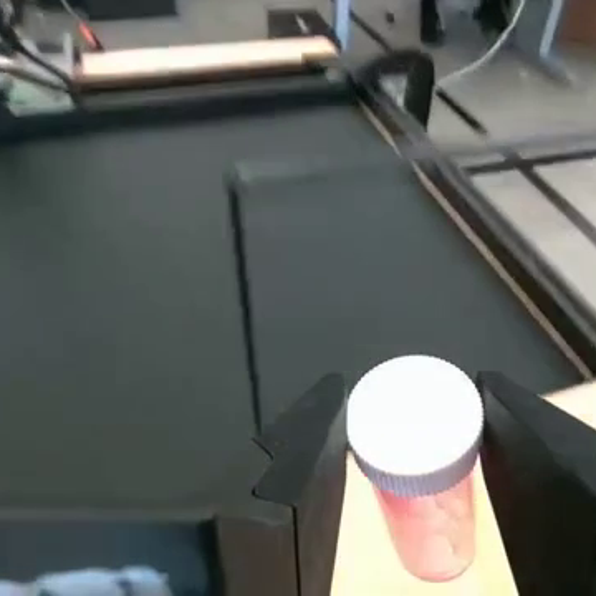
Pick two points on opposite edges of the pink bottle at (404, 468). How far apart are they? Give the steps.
Physical size ≈ 2.0 cm
Endpoints: (361, 468), (472, 468)
Size in pixels = 472 − 361 = 111 px
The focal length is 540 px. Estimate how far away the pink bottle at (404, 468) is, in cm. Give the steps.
Depth = focal length × physical size ÷ size in pixels = 540 × 2.0 ÷ 111 = 9.7 cm
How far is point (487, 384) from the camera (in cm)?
9.5
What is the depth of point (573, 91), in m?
2.743
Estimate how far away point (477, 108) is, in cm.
252.8
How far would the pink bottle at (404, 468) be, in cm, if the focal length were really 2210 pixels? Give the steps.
Depth = focal length × physical size ÷ size in pixels = 2210 × 2.0 ÷ 111 = 39.8 cm
